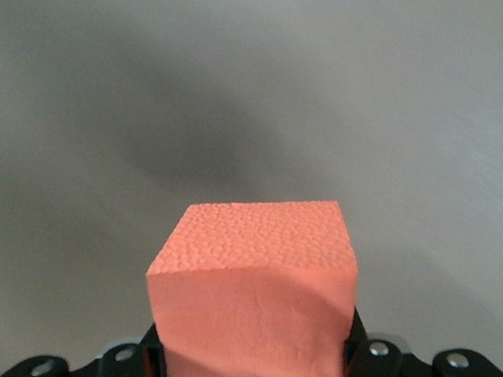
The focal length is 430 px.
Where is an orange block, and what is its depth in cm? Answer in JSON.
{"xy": [252, 281], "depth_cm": 12.6}
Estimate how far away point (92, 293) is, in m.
0.346
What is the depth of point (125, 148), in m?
0.325
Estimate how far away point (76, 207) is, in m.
0.337
